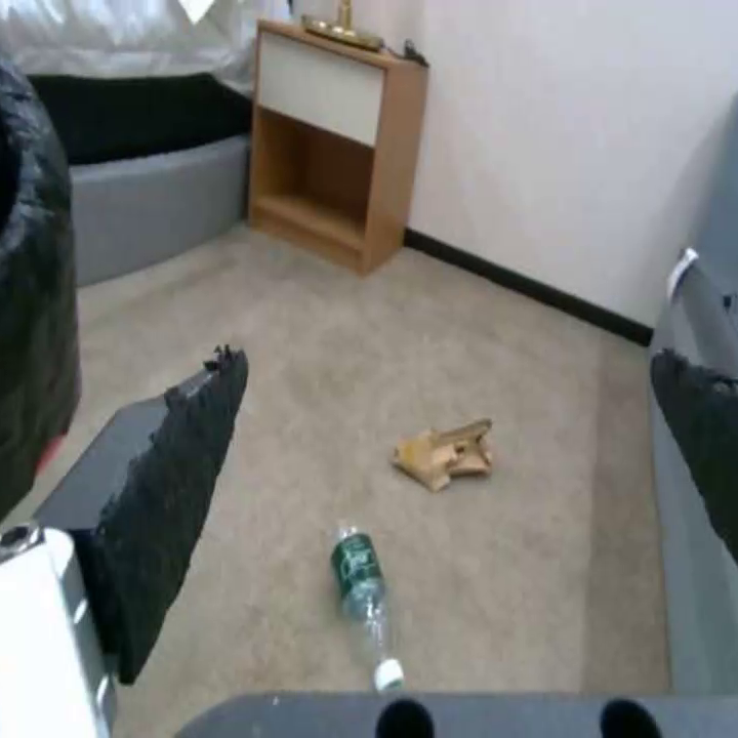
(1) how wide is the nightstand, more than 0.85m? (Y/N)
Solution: N.
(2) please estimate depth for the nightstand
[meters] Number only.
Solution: 1.67
